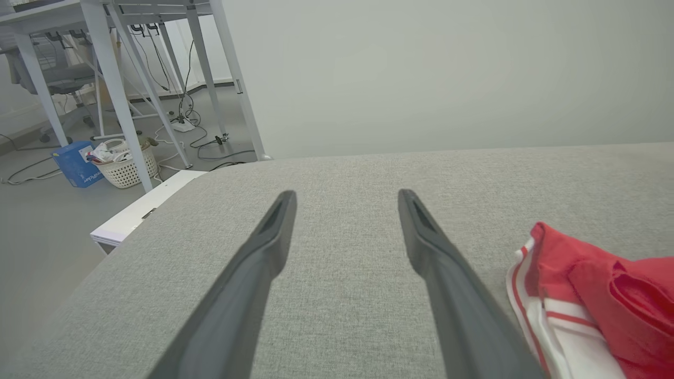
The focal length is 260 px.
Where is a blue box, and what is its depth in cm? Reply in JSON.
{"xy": [82, 174], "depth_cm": 125.5}
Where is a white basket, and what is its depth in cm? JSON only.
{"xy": [120, 171], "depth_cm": 115.8}
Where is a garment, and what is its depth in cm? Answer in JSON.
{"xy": [591, 298], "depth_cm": 14.6}
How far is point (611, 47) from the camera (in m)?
0.473
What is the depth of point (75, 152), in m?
1.205
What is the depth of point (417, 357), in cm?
17.1
